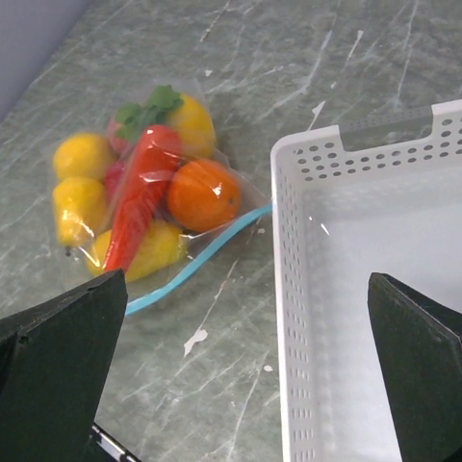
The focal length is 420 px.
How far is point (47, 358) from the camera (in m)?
0.10
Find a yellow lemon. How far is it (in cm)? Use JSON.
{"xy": [84, 158], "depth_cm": 48.2}
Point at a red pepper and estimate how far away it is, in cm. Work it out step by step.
Position in the image: (152, 166)
Edges: (104, 263), (170, 129)
Size in pixels = sqrt((170 - 104)**2 + (263 - 129)**2) = 149 px
Actual size ~ 15.0 cm
Distance = focal length * actual size / size in pixels = 420 * 15.0 / 149 = 42.3 cm
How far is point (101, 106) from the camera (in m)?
0.62
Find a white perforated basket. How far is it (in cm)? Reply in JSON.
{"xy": [427, 211], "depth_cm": 40.4}
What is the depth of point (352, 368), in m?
0.37
